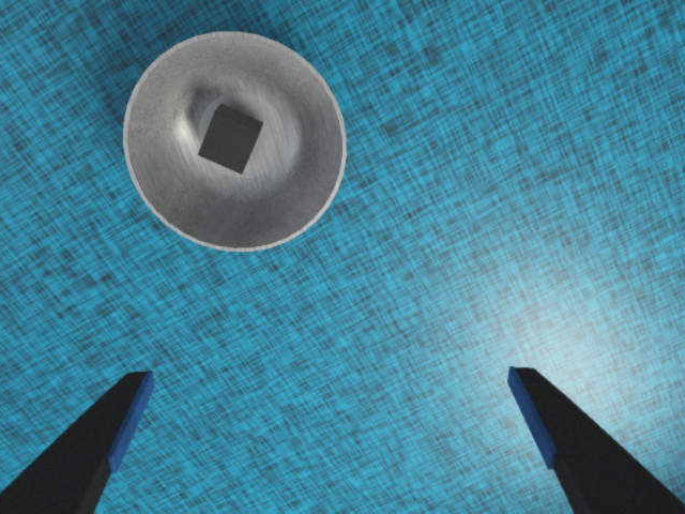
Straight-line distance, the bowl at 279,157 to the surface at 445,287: 185 mm.
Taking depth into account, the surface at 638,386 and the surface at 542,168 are 248 mm apart.
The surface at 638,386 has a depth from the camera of 594 mm.
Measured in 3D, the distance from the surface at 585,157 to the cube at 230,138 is 285 mm.
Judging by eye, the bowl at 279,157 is 483 mm from the camera.
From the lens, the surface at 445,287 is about 541 mm away.
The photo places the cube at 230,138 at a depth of 440 mm.
